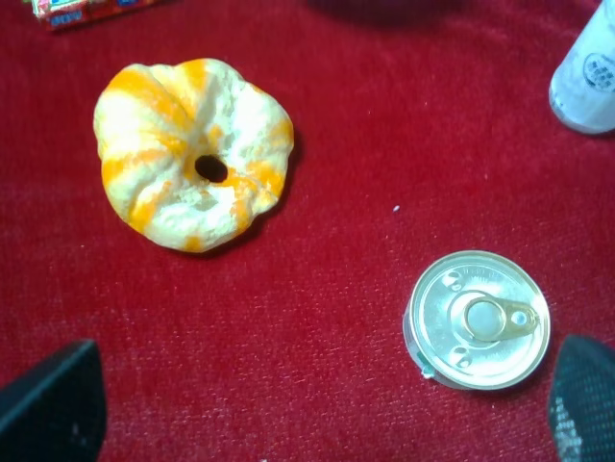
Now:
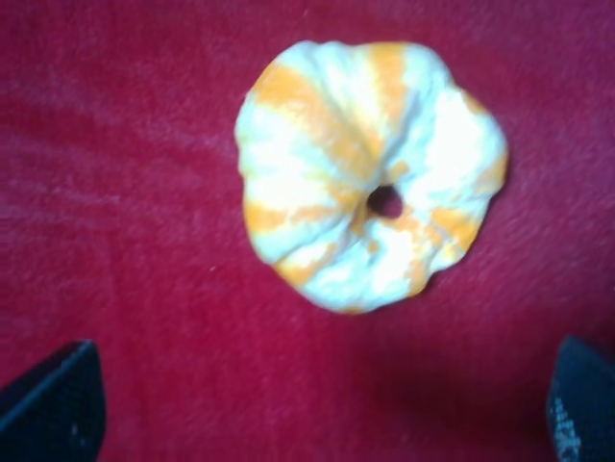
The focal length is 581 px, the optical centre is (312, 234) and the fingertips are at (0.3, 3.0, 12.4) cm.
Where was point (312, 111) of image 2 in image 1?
[140, 86]
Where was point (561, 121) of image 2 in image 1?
[330, 112]
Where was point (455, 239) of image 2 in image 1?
[268, 185]
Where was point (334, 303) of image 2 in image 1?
[177, 234]
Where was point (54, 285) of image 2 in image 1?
out of view
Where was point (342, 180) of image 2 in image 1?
[169, 131]
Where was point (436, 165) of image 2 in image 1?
[240, 128]
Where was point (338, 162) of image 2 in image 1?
[163, 116]
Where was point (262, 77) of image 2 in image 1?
[108, 83]
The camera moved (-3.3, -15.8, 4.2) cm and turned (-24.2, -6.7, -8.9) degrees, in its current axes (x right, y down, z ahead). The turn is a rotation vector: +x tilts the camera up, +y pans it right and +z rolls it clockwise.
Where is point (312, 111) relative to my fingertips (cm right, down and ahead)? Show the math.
Match in image 1: (140, 86)
Lens distortion: small
With the camera's turn undone = (140, 86) rotated by (24.2, 6.7, 8.9) degrees = (232, -245)
Parallax in y = -245 - 111 = -356 px
Pixels from centre = -245 - 234 = -479 px
Depth = (focal length * move down - pixels from centre * move ahead) / parallax = (581 * (-15.8) - (-479) * 4.2) / (-356) = (-9179.8 - (-2011.8)) / (-356) = -7168 / (-356) = 20.1 cm
Right of the camera = (x - centre x) * depth / focal length = (312 - 312) * 20.1 / 581 = 0.0 cm
Down from the camera = (y - centre y) * depth / focal length = (111 - 234) * 20.1 / 581 = -4.3 cm
Offset = (right, down, depth) - fingertips = (0.0, -4.3, 20.1) - (0.3, 3.0, 12.4) = (-0.3, -7.3, 7.7) cm
Is that point where the fingertips would close? no
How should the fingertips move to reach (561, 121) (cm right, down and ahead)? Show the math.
Match in image 1: (330, 112)
Lens distortion: small
With the camera's turn undone = (330, 112) rotated by (24.2, 6.7, 8.9) degrees = (456, -181)
Parallax in y = -181 - 121 = -302 px
Pixels from centre = -181 - 234 = -415 px
Depth = (focal length * move down - pixels from centre * move ahead) / parallax = (581 * (-15.8) - (-415) * 4.2) / (-302) = (-9179.8 - (-1743)) / (-302) = -7436.8 / (-302) = 24.6 cm
Right of the camera ≈ 10.4 cm
Down from the camera ≈ -4.7 cm
Offset = (right, down, depth) - fingertips = (10.4, -4.7, 24.6) - (0.3, 3.0, 12.4) = (10.1, -7.7, 12.2) cm
Is that point where the fingertips would close? no
